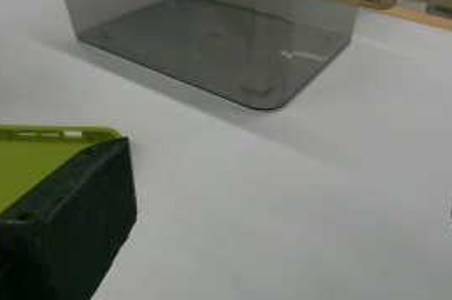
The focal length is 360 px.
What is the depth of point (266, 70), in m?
0.236
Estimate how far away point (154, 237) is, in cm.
17.3
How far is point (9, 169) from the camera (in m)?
0.198
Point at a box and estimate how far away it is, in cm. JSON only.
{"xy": [220, 5], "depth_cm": 22.3}
